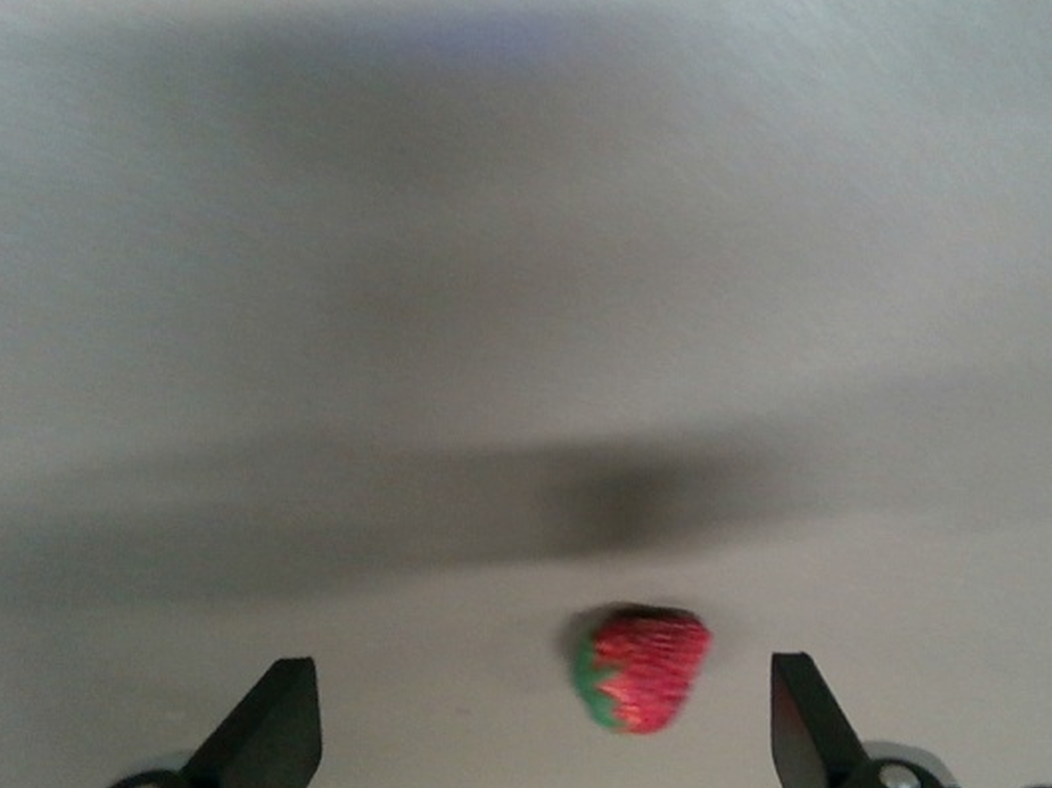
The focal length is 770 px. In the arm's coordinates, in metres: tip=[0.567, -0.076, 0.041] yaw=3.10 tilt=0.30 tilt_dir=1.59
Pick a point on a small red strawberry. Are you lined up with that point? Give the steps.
Small red strawberry: at (638, 663)
Where the gripper would land: (550, 535)
Gap right in the image ≈ 0.022 m
Gap up in the image ≈ -0.029 m
Image right, in the arm's axes = (cos(yaw), sin(yaw)) = (cos(3.10), sin(3.10)) = (-0.999, 0.042)
Image up, in the arm's axes = (-sin(yaw), cos(yaw)) = (-0.042, -0.999)
Move = gap right × image right + gap up × image up = 0.022 × (-0.999, 0.042) + (-0.029) × (-0.042, -0.999) = (-0.021, 0.030) m
Goal = tip + move = (0.567, -0.076) + (-0.021, 0.030) = (0.546, -0.046) m
Length of the move = √((-0.021)² + 0.030²) = 0.037 m
Lined up (within 0.02 m)? 0.037 ≥ 0.02, so no
